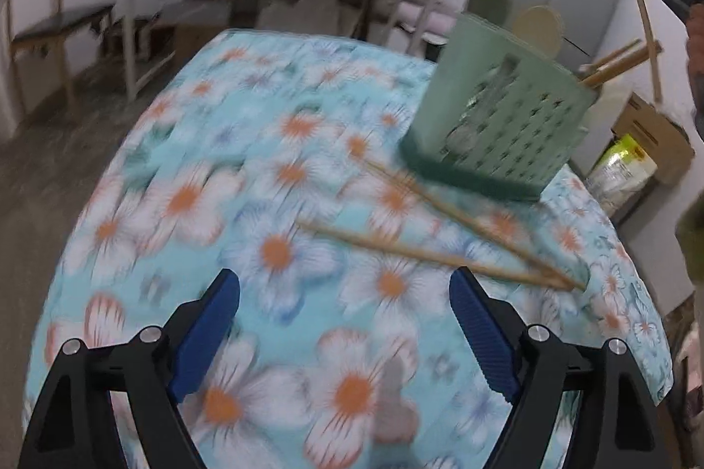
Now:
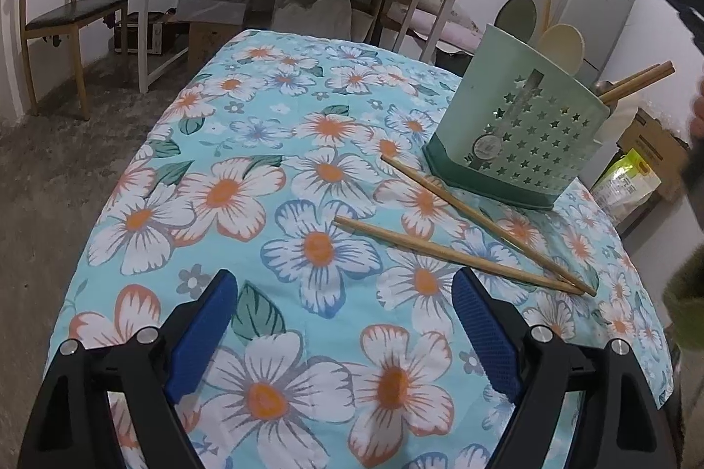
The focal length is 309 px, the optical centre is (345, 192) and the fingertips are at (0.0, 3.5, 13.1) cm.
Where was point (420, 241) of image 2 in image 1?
[387, 241]
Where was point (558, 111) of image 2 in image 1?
[537, 97]
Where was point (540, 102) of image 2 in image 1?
[516, 89]
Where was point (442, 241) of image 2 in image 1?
[412, 240]
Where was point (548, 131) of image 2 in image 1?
[528, 119]
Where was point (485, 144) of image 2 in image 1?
[460, 136]
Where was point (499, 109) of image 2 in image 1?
[472, 98]
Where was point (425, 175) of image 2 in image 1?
[397, 171]
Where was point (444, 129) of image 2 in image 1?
[419, 122]
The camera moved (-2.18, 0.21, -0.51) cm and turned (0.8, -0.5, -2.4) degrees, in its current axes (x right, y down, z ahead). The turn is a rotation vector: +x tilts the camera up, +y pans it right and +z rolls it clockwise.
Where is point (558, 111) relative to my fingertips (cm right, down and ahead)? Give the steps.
Match in image 1: (537, 97)
Lens distortion: too large to triangulate
Depth by eye ≈ 20.8 cm
Right of the camera ≈ 18.0 cm
Down from the camera ≈ -6.9 cm
Offset = (right, down, depth) − fingertips = (18.0, -6.9, 20.8) − (0.0, 3.5, 13.1) = (18.0, -10.4, 7.7) cm
Between the fingers? no
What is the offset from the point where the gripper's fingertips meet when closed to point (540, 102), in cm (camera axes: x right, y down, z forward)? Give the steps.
Match in image 1: (516, 89)
Lens distortion: too large to triangulate
Depth by eye ≈ 20.5 cm
Right of the camera ≈ 15.7 cm
Down from the camera ≈ -7.3 cm
Offset = (right, down, depth) − fingertips = (15.7, -7.3, 20.5) − (0.0, 3.5, 13.1) = (15.7, -10.8, 7.4) cm
Between the fingers? no
